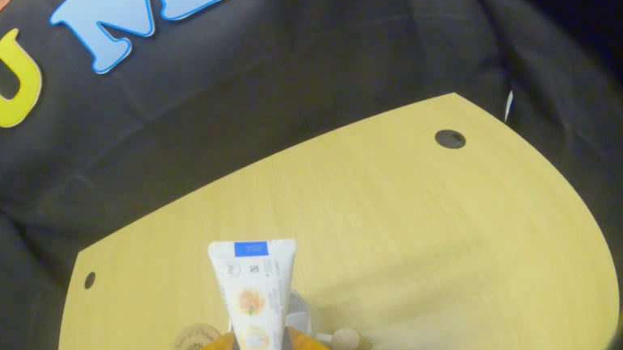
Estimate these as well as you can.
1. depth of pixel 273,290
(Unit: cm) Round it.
Pixel 273,290 sits about 11 cm away.
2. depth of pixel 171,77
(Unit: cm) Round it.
Pixel 171,77 sits about 43 cm away.
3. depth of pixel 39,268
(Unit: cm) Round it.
Pixel 39,268 sits about 50 cm away.
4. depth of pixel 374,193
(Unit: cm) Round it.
Pixel 374,193 sits about 39 cm away.
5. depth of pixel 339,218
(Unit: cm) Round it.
Pixel 339,218 sits about 37 cm away.
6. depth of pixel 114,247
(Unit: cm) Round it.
Pixel 114,247 sits about 48 cm away.
